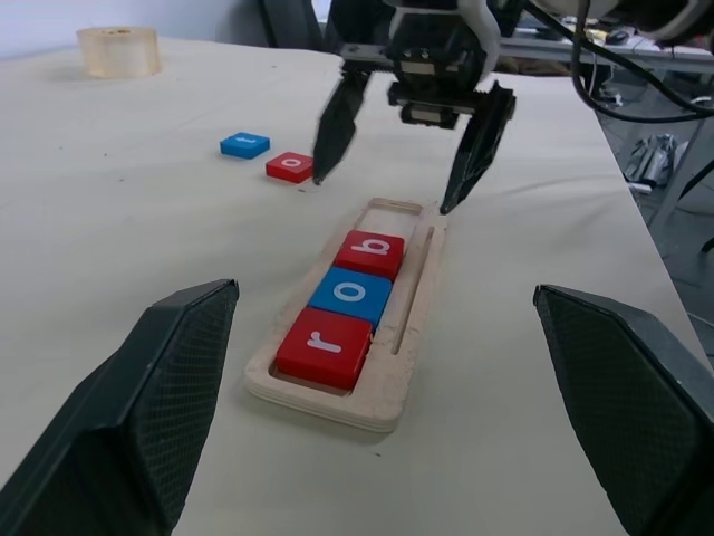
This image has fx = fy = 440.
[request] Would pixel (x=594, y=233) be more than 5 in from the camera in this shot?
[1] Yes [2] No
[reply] [1]
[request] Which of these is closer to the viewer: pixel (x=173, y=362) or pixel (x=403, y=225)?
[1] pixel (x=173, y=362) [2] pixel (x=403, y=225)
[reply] [1]
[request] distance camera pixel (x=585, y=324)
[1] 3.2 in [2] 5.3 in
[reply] [1]
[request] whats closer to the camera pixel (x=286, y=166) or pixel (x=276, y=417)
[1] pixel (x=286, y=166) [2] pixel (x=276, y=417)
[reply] [2]
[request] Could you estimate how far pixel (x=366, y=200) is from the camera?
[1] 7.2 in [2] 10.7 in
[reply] [2]
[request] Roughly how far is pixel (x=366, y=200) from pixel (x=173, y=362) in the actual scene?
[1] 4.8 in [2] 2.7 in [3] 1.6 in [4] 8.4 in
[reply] [4]
